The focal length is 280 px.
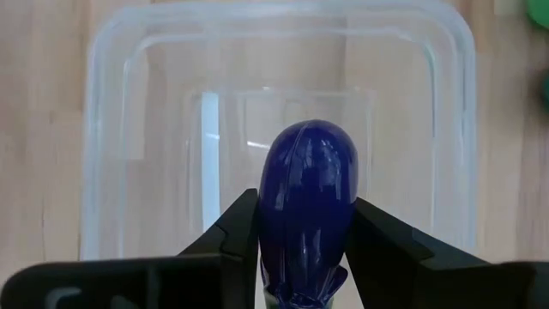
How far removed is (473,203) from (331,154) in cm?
15.0

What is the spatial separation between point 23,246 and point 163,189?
118mm

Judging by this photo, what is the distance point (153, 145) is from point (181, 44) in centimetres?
7.4

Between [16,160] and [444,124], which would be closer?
[444,124]

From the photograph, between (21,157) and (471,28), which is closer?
(471,28)

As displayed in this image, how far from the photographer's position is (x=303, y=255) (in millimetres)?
83

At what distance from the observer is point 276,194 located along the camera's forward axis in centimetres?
8.5

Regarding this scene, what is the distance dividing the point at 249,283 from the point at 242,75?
152 mm

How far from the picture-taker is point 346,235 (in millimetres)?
89

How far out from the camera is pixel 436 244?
6.8 cm

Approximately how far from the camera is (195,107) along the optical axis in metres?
0.19

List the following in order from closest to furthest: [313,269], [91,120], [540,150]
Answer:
1. [313,269]
2. [540,150]
3. [91,120]

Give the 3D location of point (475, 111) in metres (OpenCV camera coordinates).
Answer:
(0.131, -0.030, 0.177)

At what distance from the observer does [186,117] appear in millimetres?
193

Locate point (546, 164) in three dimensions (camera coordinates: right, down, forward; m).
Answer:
(0.172, 0.004, 0.173)

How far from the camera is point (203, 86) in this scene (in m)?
0.19

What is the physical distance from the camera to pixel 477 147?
17.7 centimetres
